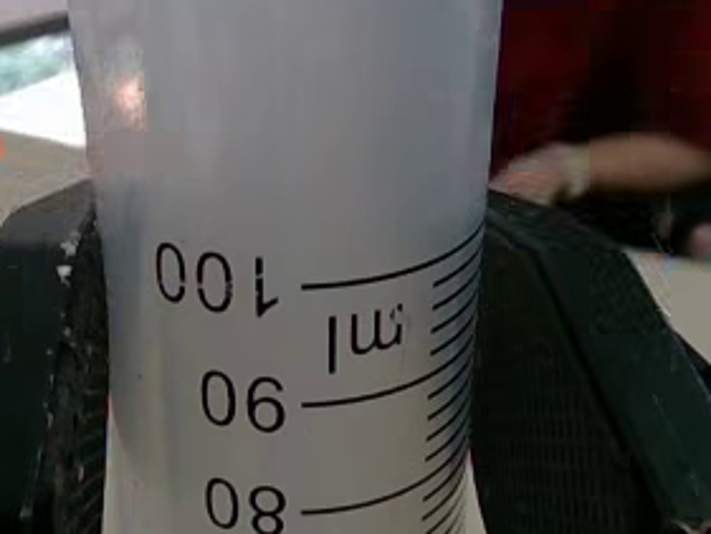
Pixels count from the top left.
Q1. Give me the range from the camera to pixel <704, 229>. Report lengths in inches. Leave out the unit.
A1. 42.6

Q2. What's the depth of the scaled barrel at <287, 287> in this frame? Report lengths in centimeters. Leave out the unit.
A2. 7.4

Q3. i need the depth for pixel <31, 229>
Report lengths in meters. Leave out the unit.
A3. 0.078

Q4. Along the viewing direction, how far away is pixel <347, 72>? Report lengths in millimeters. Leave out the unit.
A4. 70

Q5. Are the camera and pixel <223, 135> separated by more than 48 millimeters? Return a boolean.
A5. true

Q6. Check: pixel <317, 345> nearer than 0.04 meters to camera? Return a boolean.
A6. false

